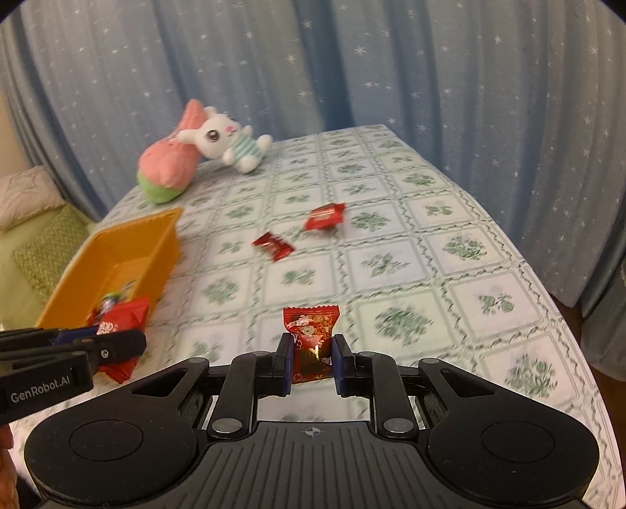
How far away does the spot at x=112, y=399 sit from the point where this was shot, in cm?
About 5.7cm from the camera.
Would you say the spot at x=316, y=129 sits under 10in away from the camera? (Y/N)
N.
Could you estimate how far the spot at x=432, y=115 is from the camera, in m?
About 0.707m from the camera.
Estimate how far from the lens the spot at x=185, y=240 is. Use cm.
44.7cm or so.
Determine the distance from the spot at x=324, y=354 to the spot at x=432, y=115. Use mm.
About 826mm, straight-line.
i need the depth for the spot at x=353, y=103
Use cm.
I'd say 71.9cm.
